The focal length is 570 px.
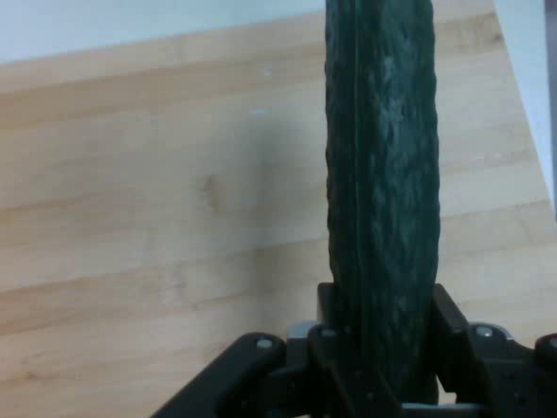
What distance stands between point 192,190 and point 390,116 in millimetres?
199

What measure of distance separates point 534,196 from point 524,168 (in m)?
0.017

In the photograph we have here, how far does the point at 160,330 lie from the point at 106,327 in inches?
1.17

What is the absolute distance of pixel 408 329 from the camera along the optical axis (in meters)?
0.151

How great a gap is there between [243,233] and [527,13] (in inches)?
8.77

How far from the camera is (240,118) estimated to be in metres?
0.341

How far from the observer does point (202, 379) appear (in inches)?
4.60

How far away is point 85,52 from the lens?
13.86 inches

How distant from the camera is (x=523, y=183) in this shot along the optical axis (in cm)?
32.8

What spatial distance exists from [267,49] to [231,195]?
0.306 feet

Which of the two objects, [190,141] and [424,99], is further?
[190,141]

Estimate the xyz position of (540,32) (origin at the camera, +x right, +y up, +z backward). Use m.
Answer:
(0.161, 0.109, -0.354)

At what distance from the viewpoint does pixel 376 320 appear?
0.493 feet

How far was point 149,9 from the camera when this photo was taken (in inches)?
14.08

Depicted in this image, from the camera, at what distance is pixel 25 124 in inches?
13.50

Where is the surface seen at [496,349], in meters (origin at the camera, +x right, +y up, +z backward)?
(0.049, -0.032, -0.129)

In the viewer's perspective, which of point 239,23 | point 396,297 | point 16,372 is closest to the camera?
point 396,297

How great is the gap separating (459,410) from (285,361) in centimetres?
4.3

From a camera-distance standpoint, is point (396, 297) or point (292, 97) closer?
point (396, 297)

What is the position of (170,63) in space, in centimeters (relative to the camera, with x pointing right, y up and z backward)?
(-6.5, 8.8, -34.9)

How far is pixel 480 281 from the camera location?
1.040 ft

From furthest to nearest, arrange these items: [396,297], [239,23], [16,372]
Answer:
[239,23], [16,372], [396,297]
